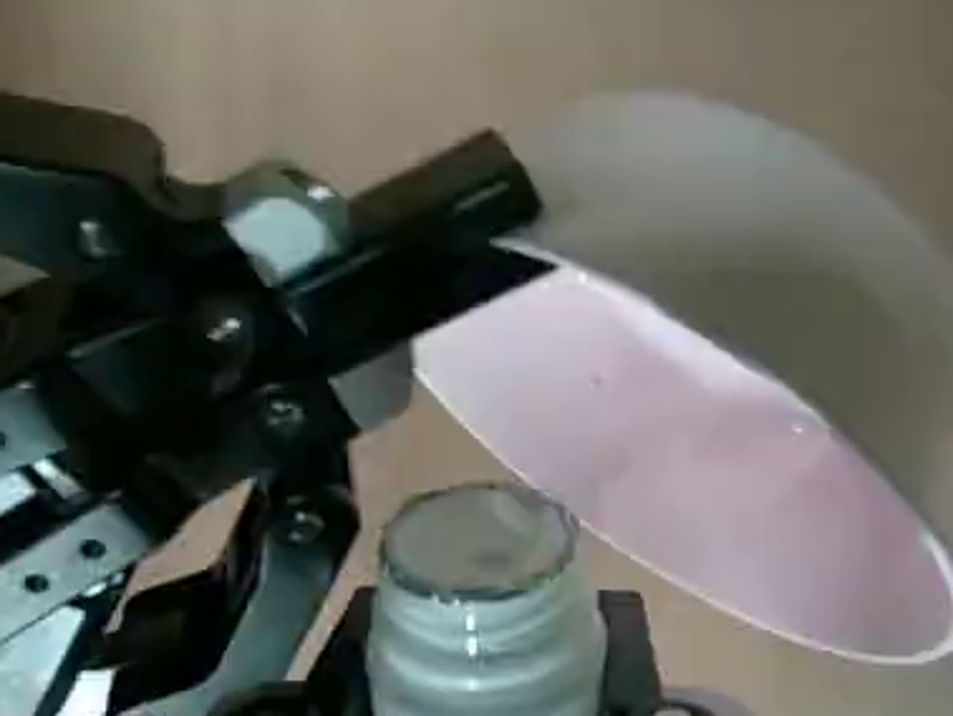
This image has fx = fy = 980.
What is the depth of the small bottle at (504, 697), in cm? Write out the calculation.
True span ≈ 2.9 cm
Edge pixels: (371, 697), (601, 697)
Span in the image = 601 − 371 = 230 px
Distance = focal length × true span ÷ span in the image = 980 × 2.9 ÷ 230 = 12.4 cm
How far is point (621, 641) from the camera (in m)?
0.129
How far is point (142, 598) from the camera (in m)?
0.163
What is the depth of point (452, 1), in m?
0.354
